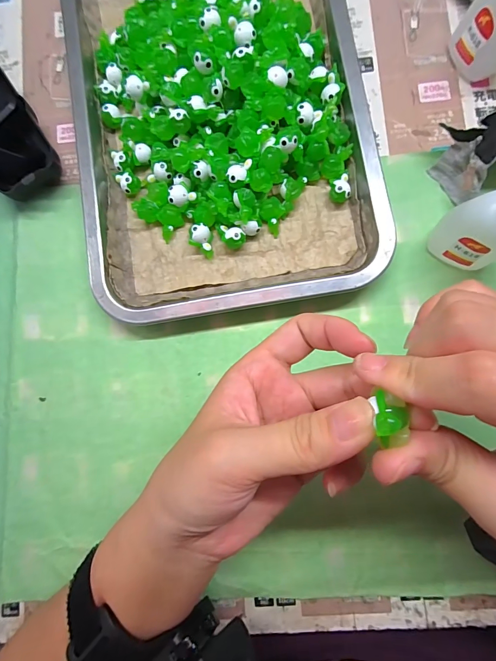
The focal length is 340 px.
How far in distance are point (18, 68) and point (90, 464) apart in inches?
12.69

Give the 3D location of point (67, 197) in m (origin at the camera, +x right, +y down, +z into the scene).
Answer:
(-0.141, -0.103, 0.267)

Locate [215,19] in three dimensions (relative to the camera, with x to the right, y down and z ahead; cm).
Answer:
(-2.2, -20.9, 23.1)

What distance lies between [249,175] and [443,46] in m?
0.191

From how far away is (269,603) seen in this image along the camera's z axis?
0.228 meters

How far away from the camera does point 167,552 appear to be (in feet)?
0.489

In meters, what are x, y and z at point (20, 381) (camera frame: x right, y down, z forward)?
(-0.167, 0.038, 0.253)

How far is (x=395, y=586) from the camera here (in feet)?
0.738

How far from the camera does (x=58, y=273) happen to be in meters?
0.261

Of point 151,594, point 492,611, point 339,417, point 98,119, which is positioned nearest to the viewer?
point 339,417

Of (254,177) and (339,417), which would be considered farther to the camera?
(254,177)

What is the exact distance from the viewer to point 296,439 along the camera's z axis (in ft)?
0.409

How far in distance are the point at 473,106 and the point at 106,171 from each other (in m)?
0.282

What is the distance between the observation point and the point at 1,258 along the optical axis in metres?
0.262

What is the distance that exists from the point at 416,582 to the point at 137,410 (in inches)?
8.61

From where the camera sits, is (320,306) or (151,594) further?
(320,306)

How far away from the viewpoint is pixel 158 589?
15.8 centimetres

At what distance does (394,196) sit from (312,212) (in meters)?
0.062

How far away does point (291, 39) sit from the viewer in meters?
0.233

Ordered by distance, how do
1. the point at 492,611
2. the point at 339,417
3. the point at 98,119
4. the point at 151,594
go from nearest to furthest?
the point at 339,417
the point at 151,594
the point at 492,611
the point at 98,119

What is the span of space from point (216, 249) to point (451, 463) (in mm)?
195

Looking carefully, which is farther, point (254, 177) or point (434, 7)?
point (434, 7)

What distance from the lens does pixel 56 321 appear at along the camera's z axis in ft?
0.843
